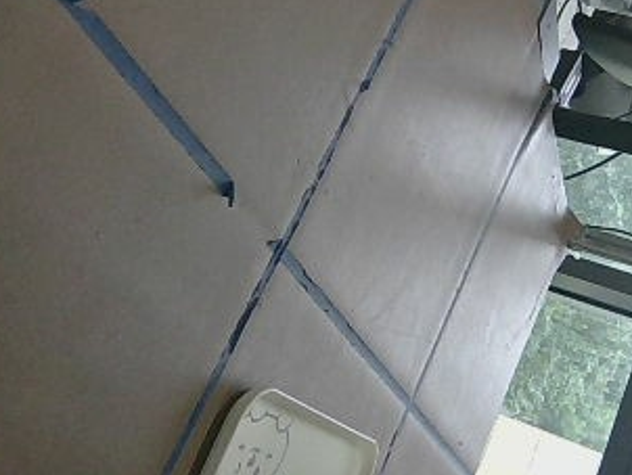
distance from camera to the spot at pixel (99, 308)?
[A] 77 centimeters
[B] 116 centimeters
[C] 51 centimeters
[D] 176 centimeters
C
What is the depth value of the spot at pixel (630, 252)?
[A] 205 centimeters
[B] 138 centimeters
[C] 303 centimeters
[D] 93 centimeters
B
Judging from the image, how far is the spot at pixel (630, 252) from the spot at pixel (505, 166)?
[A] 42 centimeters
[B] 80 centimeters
A
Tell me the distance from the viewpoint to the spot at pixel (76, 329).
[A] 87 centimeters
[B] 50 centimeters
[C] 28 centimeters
B
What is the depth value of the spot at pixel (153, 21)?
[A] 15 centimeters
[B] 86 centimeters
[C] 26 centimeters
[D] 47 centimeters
D
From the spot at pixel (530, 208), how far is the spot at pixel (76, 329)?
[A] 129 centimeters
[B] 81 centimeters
B
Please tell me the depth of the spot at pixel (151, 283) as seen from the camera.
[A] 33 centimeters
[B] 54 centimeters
B
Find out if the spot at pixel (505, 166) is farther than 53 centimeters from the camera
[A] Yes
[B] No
A
